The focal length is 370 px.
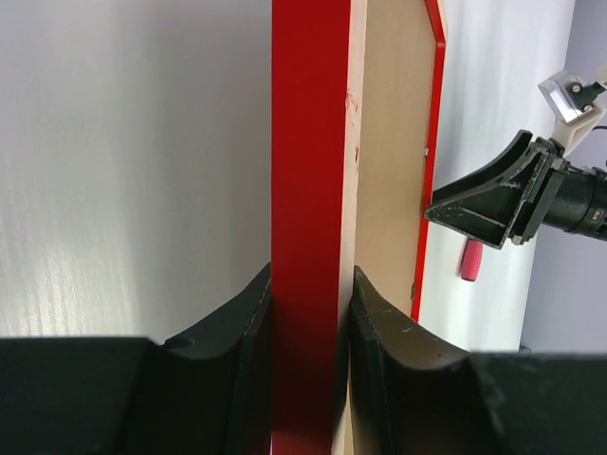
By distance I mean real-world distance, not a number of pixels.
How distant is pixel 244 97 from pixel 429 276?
318mm

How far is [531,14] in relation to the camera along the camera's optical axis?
0.495 m

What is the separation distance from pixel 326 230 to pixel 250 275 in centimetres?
19.5

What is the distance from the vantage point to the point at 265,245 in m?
0.286

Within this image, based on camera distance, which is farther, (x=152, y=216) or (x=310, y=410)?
(x=152, y=216)

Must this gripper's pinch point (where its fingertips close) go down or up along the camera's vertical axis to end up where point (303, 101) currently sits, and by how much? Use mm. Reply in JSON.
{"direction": "up", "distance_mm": 50}

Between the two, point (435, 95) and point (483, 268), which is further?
point (483, 268)

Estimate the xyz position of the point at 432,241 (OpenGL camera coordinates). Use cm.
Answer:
(14.8, -1.6, -44.4)

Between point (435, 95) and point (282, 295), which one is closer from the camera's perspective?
point (282, 295)

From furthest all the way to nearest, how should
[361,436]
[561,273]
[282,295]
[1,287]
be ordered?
[561,273]
[1,287]
[282,295]
[361,436]

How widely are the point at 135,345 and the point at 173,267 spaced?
219 mm

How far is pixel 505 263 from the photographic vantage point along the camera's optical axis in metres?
0.609

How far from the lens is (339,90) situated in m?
0.089

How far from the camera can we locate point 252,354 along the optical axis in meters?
0.075

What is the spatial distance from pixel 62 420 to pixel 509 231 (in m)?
0.387

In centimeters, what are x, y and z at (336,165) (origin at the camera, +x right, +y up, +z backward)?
(0.7, 1.6, -9.4)

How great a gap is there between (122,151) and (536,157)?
0.321 metres

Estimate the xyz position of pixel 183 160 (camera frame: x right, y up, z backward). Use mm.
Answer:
(-79, 42, -233)

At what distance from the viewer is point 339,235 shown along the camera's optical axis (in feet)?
0.318

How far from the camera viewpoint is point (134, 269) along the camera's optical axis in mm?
226

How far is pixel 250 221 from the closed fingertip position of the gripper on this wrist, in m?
0.134

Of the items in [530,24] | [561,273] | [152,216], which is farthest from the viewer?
[561,273]

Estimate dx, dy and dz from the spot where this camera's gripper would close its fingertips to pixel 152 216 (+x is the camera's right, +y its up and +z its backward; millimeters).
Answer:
(-97, 26, -78)

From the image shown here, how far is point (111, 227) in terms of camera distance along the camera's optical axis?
213 mm

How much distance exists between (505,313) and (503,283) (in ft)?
0.234

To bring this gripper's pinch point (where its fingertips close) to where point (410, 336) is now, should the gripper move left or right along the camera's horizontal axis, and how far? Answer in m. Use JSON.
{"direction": "right", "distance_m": 0.021}

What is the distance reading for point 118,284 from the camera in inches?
8.70
